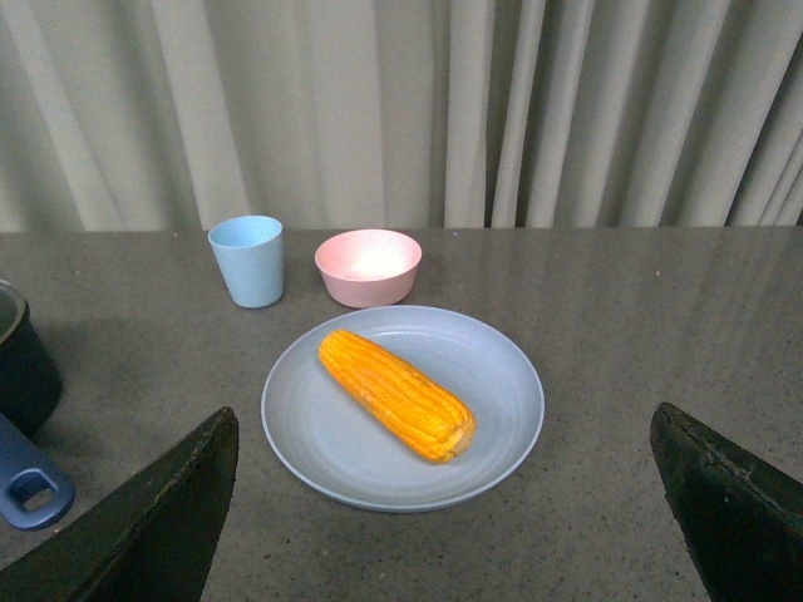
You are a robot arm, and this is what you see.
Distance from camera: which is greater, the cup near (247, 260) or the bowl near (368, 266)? bowl
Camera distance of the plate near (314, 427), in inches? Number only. 15.4
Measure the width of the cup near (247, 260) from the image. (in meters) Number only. 0.066
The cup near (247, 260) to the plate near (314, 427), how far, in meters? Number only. 0.200
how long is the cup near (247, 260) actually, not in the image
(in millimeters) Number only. 102
